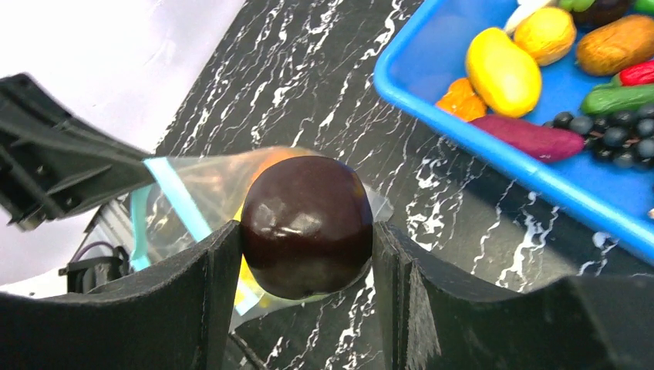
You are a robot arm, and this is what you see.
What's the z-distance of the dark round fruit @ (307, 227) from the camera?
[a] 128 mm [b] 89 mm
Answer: [a]
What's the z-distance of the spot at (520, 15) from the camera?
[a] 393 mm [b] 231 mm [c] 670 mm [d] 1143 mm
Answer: [a]
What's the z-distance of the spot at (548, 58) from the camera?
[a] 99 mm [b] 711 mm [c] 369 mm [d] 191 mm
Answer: [c]
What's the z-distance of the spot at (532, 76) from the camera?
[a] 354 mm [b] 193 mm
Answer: [a]
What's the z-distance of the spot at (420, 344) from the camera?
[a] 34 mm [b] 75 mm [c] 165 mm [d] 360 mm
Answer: [b]
